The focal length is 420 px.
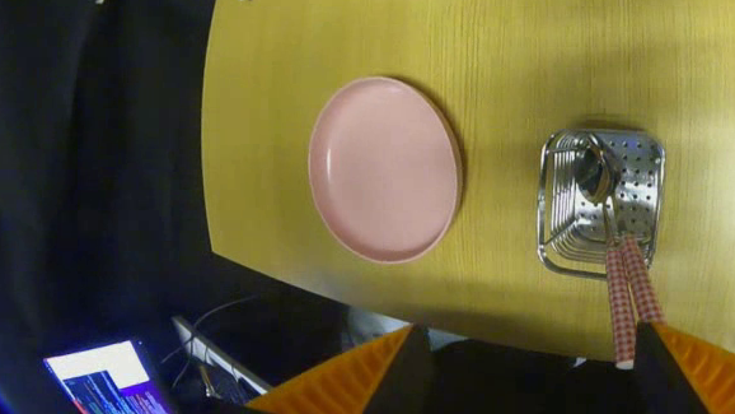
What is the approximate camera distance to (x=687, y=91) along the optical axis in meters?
0.232

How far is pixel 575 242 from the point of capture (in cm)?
31.4

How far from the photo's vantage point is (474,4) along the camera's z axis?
349mm

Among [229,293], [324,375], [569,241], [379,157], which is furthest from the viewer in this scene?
[229,293]

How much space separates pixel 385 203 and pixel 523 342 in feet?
0.724

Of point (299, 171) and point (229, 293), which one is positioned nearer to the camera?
point (299, 171)

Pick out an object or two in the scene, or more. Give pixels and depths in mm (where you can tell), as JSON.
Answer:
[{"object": "spoon", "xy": [594, 170], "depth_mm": 282}, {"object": "fork", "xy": [642, 289]}, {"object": "lit screen", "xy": [107, 390]}]

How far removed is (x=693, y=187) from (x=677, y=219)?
0.107 ft

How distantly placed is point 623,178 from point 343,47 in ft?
1.189

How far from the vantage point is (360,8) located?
0.451m

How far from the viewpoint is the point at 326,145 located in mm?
488

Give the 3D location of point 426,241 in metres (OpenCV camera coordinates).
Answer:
(0.059, 0.040, 0.418)

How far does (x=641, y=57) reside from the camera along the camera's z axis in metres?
0.253

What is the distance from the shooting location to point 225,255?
77.5 centimetres

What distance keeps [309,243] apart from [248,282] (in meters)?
0.793

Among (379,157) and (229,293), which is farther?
(229,293)

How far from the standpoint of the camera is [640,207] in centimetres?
26.8

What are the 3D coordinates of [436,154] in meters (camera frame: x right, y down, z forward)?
(0.067, -0.058, 0.400)
